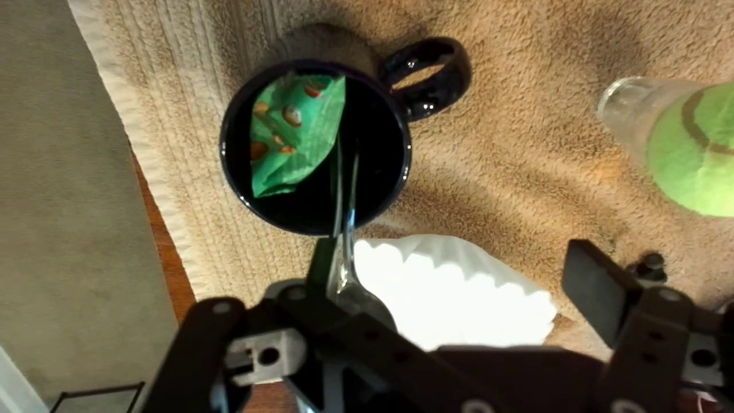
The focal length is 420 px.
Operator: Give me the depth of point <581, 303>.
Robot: 0.15 m.
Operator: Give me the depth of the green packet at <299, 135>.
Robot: 0.19 m.
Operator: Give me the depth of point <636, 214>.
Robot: 0.32 m.
